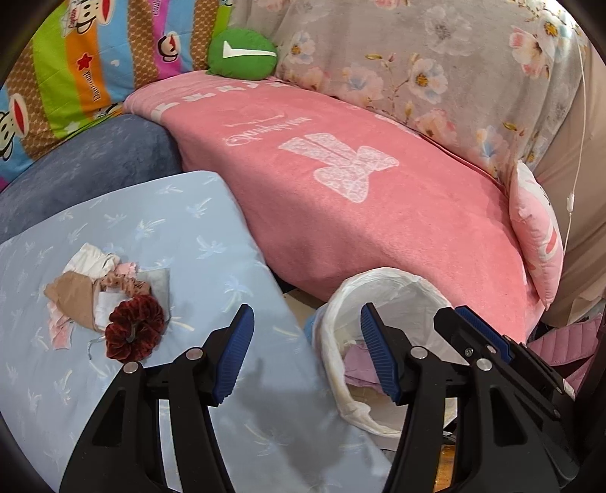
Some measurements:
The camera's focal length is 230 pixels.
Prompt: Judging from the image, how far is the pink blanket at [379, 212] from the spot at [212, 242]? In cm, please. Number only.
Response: 27.6

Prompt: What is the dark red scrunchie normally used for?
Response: Tying up hair

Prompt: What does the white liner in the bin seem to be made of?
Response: Thin plastic

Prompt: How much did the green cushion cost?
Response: Can't tell from the photo

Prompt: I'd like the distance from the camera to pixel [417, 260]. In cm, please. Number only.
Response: 34.1

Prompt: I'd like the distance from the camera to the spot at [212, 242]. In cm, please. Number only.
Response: 32.2

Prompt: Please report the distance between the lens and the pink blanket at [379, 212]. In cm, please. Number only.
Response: 38.7

